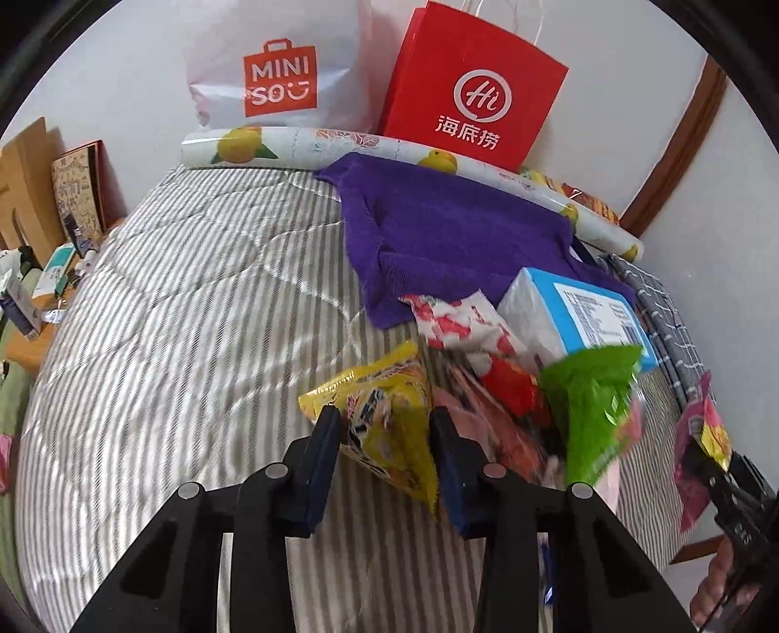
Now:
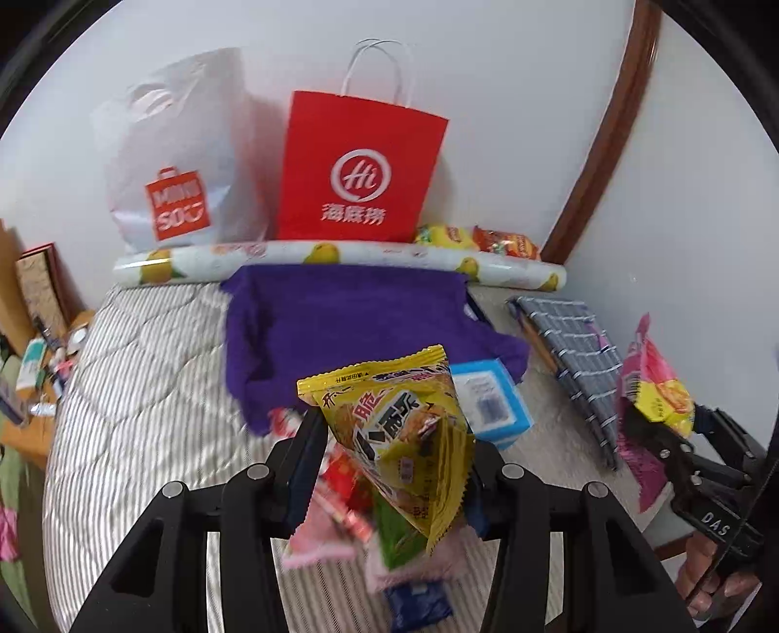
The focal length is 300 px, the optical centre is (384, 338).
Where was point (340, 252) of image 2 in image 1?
[457, 163]
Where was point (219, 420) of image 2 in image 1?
[322, 304]
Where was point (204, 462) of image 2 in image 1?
[296, 356]
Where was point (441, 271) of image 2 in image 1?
[547, 209]
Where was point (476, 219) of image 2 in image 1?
[566, 176]
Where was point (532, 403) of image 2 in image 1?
hidden
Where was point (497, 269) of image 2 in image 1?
[592, 223]
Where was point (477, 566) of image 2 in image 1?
hidden
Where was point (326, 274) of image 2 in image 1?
[442, 181]
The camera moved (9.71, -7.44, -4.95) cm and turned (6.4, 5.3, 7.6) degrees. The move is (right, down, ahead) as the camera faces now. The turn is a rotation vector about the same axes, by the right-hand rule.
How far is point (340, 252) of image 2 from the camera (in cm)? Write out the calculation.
In image 1: (457, 163)
Lens distortion: too large to triangulate
Depth ≈ 41.3 cm
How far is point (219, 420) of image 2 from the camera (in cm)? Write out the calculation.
In image 1: (322, 304)
Lens distortion: too large to triangulate
Depth ≈ 25.4 cm
